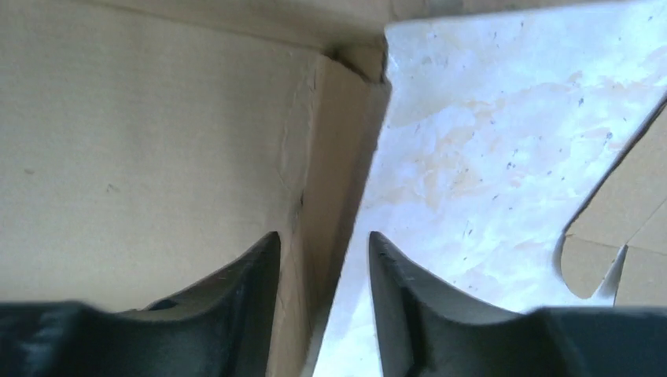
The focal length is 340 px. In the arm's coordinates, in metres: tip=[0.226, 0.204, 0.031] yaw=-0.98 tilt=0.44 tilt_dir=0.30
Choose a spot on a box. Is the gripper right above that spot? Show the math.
Box: pixel (193, 109)
Spot straight below the gripper: (320, 217)
Gap right in the image ≈ -0.049 m
Gap up in the image ≈ 0.054 m
Image right, in the arm's axes = (cos(yaw), sin(yaw)) = (cos(-0.98), sin(-0.98)) = (0.557, -0.830)
Image up, in the arm's axes = (-sin(yaw), cos(yaw)) = (0.830, 0.557)
Move = gap right × image right + gap up × image up = -0.049 × (0.557, -0.830) + 0.054 × (0.830, 0.557) = (0.018, 0.071) m
Goal = tip + move = (0.226, 0.204) + (0.018, 0.071) = (0.244, 0.275) m
Length of the move = √(0.018² + 0.071²) = 0.073 m
Lined up (within 0.02 m)? 0.073 ≥ 0.02, so no
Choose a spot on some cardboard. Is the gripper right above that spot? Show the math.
Cardboard: pixel (619, 223)
Spot straight below the gripper: (320, 217)
Gap right in the image ≈ 0.176 m
Gap up in the image ≈ -0.018 m
Image right, in the arm's axes = (cos(yaw), sin(yaw)) = (cos(-0.98), sin(-0.98)) = (0.557, -0.830)
Image up, in the arm's axes = (-sin(yaw), cos(yaw)) = (0.830, 0.557)
Move = gap right × image right + gap up × image up = 0.176 × (0.557, -0.830) + (-0.018) × (0.830, 0.557) = (0.083, -0.156) m
Goal = tip + move = (0.226, 0.204) + (0.083, -0.156) = (0.309, 0.048) m
Length of the move = √(0.083² + (-0.156)²) = 0.177 m
Lined up (within 0.02 m)? 0.177 ≥ 0.02, so no
